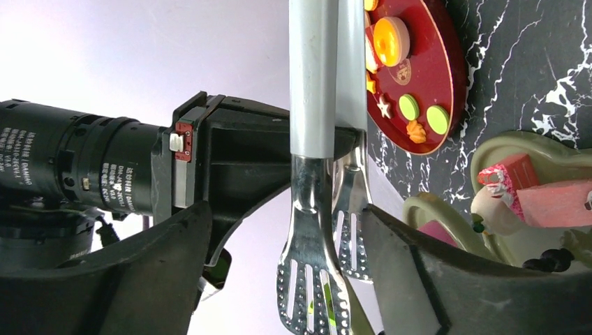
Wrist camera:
Q: To reach the pink cake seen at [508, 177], what x, y, z offset in inches should be added to the fingertip position? Axes are the camera's: x right, y down, z forward.
A: 9.3, -0.4, 6.7
Q: Locate the orange donut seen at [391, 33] relative to the gripper fingertips. Express the answer as x, y, z in inches on the camera axes x right, y down, z forward.
A: 5.6, -8.1, 10.4
